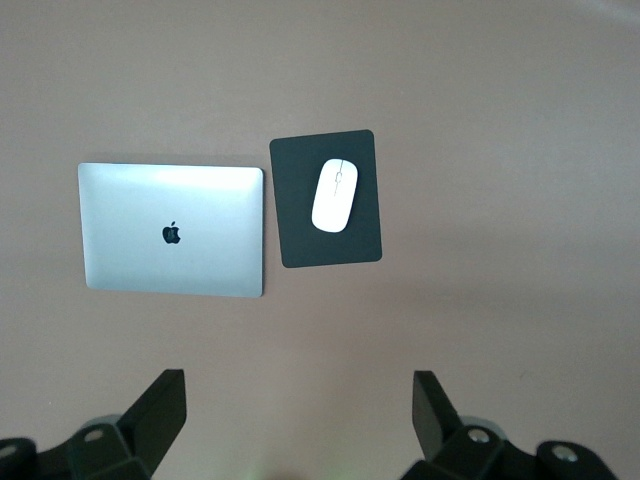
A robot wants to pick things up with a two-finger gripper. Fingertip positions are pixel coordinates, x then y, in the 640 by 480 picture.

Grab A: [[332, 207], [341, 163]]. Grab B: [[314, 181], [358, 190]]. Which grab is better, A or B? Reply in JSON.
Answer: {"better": "B", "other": "too_narrow"}

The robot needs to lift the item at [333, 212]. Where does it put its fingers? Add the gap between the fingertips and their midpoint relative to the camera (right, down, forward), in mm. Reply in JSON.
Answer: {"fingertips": [[310, 190], [358, 201]], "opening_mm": 77, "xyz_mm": [18, -77, 614]}

